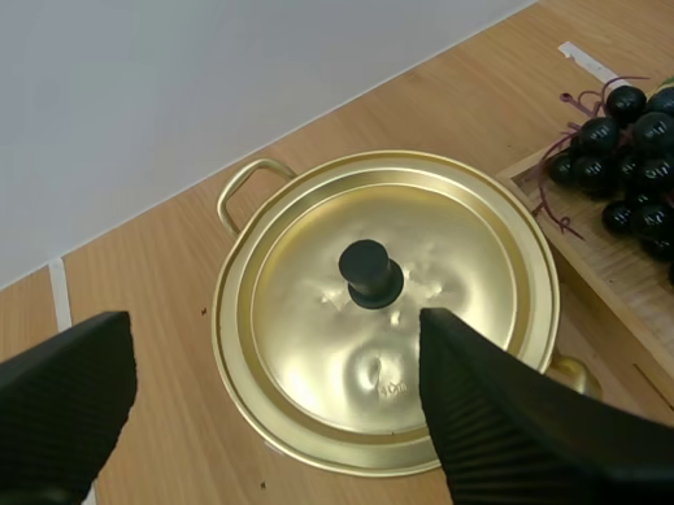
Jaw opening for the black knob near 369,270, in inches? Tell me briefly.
Around 0.9in across.
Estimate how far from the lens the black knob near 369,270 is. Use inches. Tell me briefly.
Roughly 9.0in.
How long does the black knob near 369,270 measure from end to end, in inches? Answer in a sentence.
It's 1.4in long.
